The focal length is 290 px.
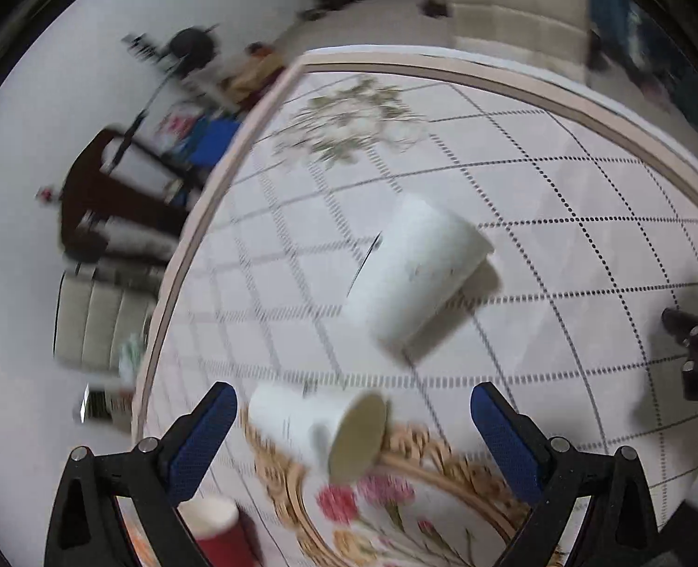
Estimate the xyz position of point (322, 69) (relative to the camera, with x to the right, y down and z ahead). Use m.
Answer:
(-0.037, -0.298, 0.314)

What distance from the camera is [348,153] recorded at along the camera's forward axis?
26.2 cm

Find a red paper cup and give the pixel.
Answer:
(219, 537)

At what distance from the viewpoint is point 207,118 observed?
1351 millimetres

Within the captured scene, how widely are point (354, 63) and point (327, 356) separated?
35.2cm

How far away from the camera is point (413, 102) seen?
0.794 ft

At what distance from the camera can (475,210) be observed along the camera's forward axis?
20.0 cm

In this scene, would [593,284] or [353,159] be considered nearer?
[593,284]

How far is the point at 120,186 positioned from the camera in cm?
63.3

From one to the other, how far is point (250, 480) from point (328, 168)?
340 millimetres

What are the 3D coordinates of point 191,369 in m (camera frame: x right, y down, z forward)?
(-0.199, 0.105, 0.308)

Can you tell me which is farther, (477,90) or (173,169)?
(173,169)

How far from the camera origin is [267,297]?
0.27 m

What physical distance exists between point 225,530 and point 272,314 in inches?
9.54

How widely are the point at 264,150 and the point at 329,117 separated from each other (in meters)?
0.09

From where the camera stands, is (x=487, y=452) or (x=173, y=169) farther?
(x=173, y=169)

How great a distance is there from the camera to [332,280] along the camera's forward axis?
0.24 m

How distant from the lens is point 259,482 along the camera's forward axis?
0.24 metres
